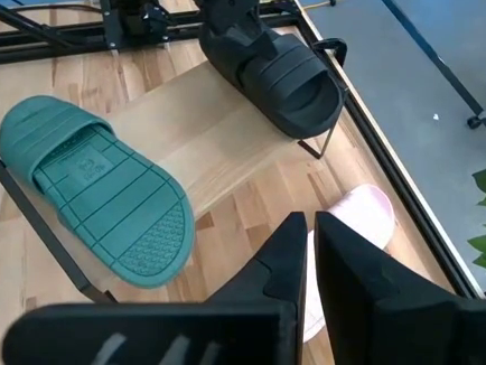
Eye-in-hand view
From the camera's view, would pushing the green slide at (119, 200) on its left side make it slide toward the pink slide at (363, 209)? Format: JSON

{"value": "yes"}

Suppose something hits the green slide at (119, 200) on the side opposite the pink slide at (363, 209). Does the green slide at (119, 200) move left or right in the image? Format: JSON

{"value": "right"}

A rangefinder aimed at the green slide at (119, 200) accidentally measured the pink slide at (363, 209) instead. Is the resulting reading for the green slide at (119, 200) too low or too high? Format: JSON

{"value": "too high"}

